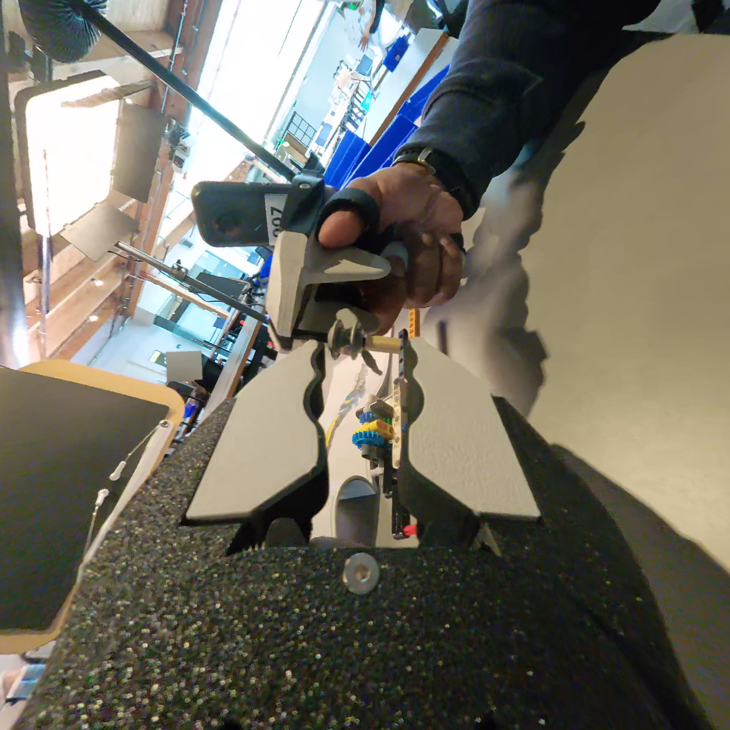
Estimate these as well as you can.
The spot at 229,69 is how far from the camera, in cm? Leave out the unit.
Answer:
451.1
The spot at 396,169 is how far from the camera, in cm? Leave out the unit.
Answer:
21.9
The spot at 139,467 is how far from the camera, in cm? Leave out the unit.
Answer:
44.0
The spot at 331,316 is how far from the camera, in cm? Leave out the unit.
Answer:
18.9
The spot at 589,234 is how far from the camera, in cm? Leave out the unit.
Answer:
20.8
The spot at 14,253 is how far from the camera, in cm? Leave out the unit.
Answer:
248.2
